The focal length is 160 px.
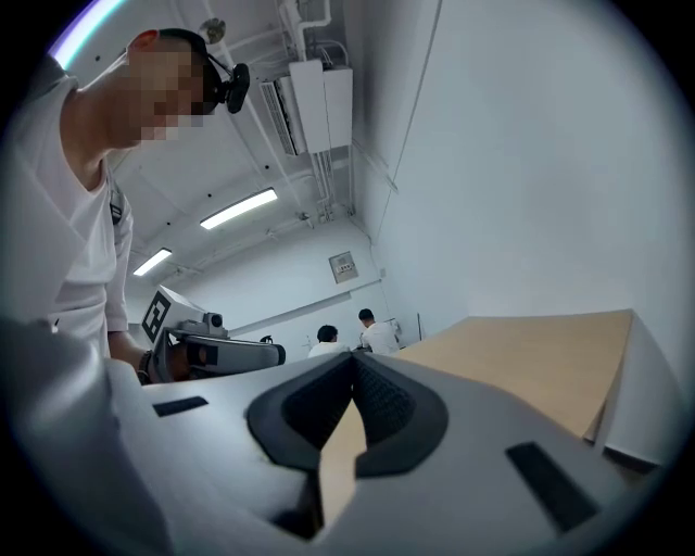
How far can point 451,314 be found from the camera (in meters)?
1.277

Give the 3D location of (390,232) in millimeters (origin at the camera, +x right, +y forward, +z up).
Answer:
(484, 1987, 544)

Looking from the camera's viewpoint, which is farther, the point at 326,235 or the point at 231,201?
the point at 326,235

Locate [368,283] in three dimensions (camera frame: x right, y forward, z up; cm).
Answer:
(31.5, 301.2, -14.0)

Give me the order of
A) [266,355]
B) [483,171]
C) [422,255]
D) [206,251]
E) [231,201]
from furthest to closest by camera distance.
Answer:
[206,251], [231,201], [422,255], [483,171], [266,355]

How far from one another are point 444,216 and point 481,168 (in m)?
0.418

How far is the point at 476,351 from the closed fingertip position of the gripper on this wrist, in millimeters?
748

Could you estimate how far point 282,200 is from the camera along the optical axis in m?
2.529

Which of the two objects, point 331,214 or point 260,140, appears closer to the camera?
point 260,140

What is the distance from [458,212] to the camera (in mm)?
832

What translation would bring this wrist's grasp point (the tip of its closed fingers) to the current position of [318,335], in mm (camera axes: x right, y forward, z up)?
(-363, 1669, -608)

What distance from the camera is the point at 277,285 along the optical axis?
3012 mm

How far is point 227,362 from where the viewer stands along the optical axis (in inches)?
5.00

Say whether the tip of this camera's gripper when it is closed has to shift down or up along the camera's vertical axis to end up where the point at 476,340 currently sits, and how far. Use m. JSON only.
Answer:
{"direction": "down", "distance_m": 0.255}

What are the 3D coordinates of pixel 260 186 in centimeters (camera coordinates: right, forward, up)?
(-129.7, 198.8, 128.1)

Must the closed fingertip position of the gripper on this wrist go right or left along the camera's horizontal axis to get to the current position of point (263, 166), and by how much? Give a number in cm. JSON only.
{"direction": "left", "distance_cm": 123.3}

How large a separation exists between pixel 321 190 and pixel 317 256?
1210mm

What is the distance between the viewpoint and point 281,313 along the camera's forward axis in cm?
294.3

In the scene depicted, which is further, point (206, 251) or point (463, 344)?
point (206, 251)

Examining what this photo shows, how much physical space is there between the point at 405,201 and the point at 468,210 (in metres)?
0.702

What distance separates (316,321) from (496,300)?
2.755 metres

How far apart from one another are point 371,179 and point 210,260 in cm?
348.2

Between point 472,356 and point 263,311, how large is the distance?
10.785 feet

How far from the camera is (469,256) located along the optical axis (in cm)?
87.5

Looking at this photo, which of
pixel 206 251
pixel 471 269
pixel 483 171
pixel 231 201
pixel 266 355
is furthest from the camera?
pixel 206 251

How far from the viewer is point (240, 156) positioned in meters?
1.602

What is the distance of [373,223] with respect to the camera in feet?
8.218
